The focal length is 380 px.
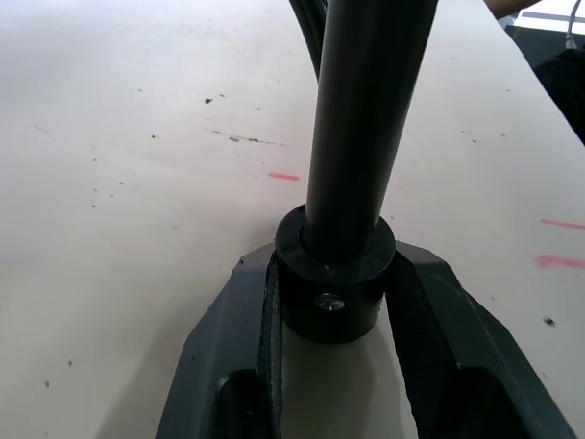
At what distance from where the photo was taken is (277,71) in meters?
0.203

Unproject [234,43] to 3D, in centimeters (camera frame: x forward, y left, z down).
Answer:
(22.4, 3.4, -10.4)

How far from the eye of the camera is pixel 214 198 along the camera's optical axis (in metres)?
0.132

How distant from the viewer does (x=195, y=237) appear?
0.390 feet

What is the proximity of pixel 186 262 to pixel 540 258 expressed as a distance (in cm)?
11.2

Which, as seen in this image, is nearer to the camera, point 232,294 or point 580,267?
point 232,294

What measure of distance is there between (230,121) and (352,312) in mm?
113

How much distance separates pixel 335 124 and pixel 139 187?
0.093 m

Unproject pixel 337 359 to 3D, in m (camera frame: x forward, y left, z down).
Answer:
(0.094, -0.011, 0.035)

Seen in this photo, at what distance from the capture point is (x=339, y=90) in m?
0.060

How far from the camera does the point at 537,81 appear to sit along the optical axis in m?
0.214

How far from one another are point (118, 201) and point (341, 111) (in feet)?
0.312

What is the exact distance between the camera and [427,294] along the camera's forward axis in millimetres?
69

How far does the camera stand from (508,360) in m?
0.060

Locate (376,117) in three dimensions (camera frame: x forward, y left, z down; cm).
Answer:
(6.2, -1.4, -1.6)

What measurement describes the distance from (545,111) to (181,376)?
0.211 meters

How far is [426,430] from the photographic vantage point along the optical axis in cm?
7.0

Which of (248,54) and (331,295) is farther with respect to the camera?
(248,54)

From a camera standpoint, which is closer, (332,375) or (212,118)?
(332,375)

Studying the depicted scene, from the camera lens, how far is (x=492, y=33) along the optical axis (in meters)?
0.264

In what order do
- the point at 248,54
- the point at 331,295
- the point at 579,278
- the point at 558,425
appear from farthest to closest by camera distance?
the point at 248,54
the point at 579,278
the point at 331,295
the point at 558,425

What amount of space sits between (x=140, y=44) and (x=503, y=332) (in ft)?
0.758

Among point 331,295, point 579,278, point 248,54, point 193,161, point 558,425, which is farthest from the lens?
point 248,54
